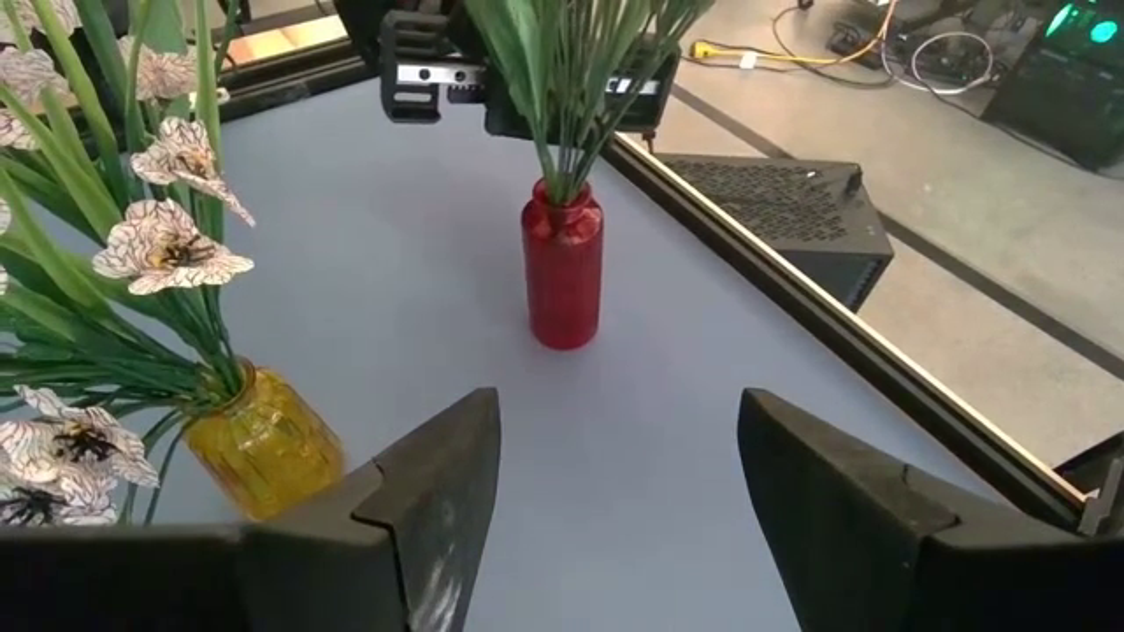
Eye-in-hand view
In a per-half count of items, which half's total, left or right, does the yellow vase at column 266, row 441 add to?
Left
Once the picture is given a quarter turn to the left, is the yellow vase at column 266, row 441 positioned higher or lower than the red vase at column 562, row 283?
Lower
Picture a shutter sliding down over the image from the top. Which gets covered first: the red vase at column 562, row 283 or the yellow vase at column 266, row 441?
The red vase
